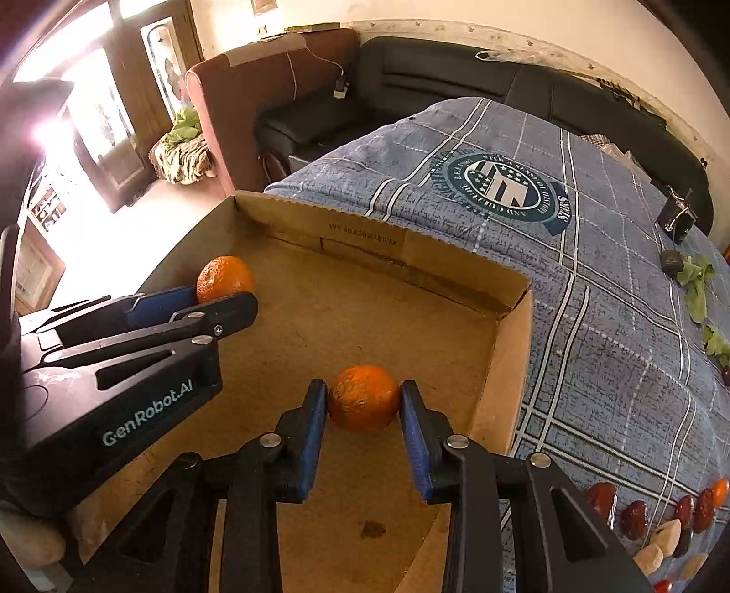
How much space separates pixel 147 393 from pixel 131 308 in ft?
0.290

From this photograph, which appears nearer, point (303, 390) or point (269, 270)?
point (303, 390)

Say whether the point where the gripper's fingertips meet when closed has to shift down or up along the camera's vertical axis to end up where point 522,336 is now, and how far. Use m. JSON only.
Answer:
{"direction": "up", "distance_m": 0.026}

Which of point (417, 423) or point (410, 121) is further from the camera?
point (410, 121)

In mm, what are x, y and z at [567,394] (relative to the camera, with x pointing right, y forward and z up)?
(124, 129, -48)

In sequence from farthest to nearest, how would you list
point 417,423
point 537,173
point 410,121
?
1. point 410,121
2. point 537,173
3. point 417,423

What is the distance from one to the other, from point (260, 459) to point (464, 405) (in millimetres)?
103

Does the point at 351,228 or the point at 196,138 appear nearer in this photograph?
the point at 351,228

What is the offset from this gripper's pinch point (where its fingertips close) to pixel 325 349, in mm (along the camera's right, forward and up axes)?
(-21, 22, 18)

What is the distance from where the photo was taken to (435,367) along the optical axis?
14.3 cm

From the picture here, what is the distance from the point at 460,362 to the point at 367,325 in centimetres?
5.6

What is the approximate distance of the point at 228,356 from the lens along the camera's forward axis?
151mm

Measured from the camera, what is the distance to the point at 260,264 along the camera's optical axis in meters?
0.183

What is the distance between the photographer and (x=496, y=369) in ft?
0.436

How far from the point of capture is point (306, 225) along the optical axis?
17.1 cm

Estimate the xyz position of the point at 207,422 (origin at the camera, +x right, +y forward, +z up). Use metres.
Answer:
(-0.084, 0.130, -0.060)

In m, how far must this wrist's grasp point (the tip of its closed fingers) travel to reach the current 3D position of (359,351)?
0.027

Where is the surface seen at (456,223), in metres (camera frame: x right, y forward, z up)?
(0.067, 0.180, 0.063)

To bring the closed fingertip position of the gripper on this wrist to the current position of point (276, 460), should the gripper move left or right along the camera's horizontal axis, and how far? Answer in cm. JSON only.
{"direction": "left", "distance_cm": 2.5}

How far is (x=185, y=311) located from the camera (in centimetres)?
9.9

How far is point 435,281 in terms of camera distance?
0.160 m

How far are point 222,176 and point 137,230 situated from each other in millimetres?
1042

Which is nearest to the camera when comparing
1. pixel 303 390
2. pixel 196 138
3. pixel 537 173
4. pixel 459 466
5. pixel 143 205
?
pixel 459 466

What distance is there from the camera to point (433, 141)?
27.8cm

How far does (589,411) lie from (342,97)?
1.516 metres

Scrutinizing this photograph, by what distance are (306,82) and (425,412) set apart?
1.545 m

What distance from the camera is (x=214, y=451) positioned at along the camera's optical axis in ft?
0.400
